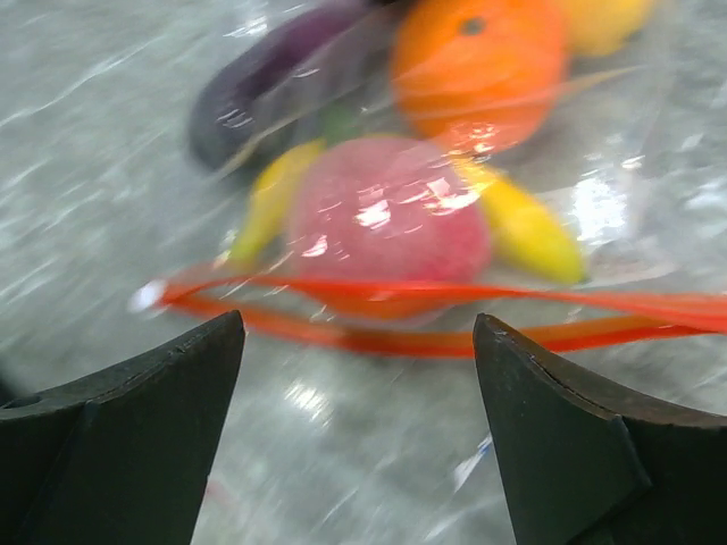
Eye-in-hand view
Is the yellow banana near [531, 239]'s pixel column index in the image lower than the pink fruit near [384, 210]'s? Answer: no
With x increasing to the right across the image, is the x-coordinate of the yellow banana near [531, 239] less than that of the pink fruit near [384, 210]? Answer: no
